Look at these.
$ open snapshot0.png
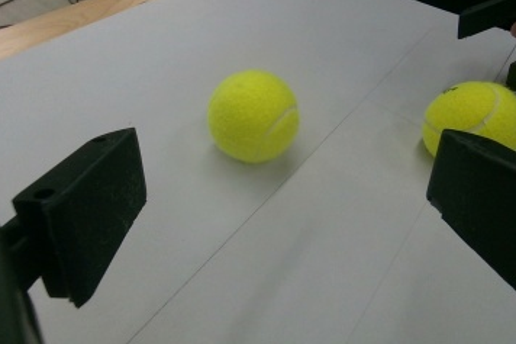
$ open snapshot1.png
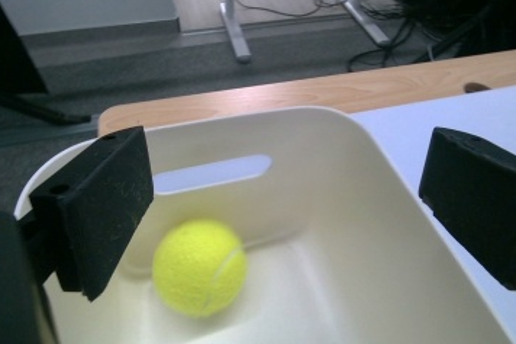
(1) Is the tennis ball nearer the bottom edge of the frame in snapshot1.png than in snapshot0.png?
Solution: Yes
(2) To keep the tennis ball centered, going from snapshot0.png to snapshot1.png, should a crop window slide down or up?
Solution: Down
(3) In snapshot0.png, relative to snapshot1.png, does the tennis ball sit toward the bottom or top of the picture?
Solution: Top
